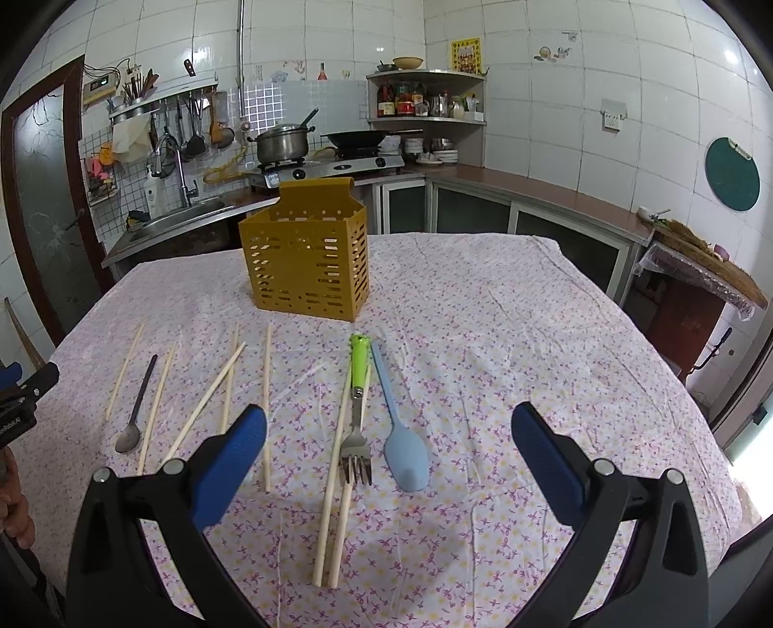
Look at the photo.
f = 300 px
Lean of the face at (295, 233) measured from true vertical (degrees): 1
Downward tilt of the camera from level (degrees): 35
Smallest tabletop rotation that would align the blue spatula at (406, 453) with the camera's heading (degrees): 18
